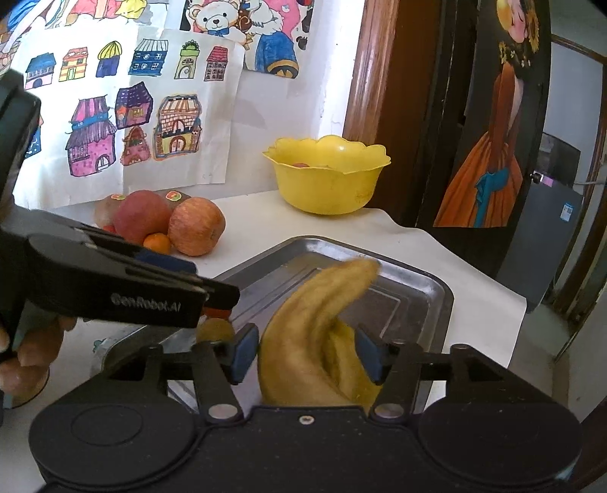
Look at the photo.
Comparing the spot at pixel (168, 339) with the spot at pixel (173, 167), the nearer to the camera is the spot at pixel (168, 339).
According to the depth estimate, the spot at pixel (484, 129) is 0.689 m from the camera.
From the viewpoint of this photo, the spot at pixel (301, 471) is 0.040 m away.
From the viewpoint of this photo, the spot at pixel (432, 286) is 0.296 m away.
